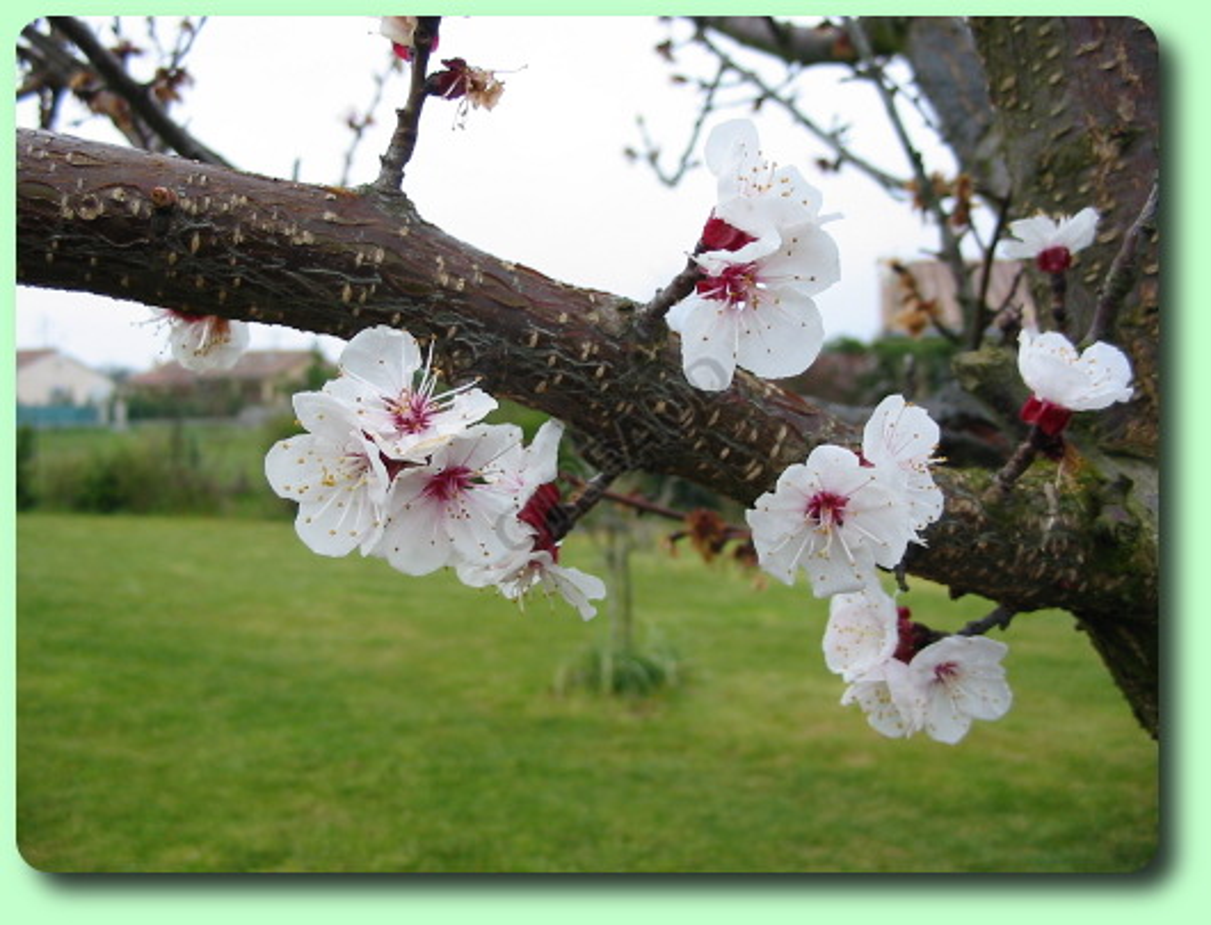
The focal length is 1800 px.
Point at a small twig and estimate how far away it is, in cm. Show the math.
Location: (917, 172)
Endpoints: (853, 19), (974, 323)
Size in the image = √((974 - 853)² + (323 - 19)²) = 327 px
Physical size ≈ 9.1 cm
Distance = focal length · physical size / size in the image = 1800 · 9.1 / 327 = 50.1 cm
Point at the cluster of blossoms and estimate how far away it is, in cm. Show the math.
Location: (844, 569)
Endpoints: (830, 446), (940, 738)
Size in the image = √((940 - 830)² + (738 - 446)²) = 312 px
Physical size ≈ 5.6 cm
Distance = focal length · physical size / size in the image = 1800 · 5.6 / 312 = 32.3 cm
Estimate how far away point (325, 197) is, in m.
0.308
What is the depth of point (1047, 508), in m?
0.366
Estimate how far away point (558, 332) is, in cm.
31.4
